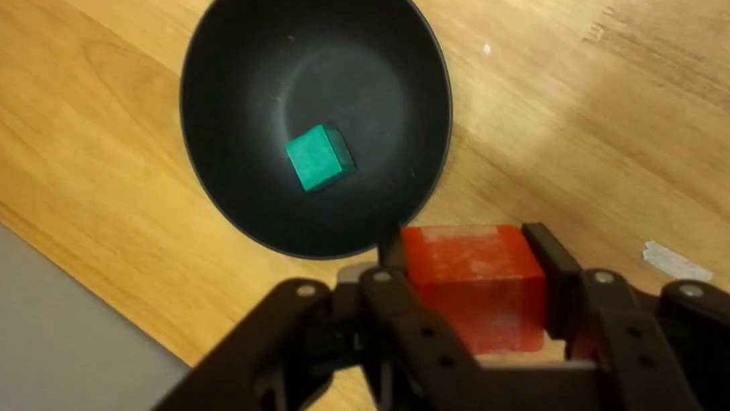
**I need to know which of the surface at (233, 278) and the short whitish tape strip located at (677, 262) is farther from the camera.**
the surface at (233, 278)

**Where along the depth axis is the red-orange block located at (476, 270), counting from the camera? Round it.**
approx. 0.14 meters

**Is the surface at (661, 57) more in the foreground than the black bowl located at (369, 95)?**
yep

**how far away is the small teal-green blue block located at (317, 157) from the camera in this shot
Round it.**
approx. 0.33 meters

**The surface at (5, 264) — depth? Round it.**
approx. 0.44 meters

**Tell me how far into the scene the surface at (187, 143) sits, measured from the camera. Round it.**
approx. 0.31 meters

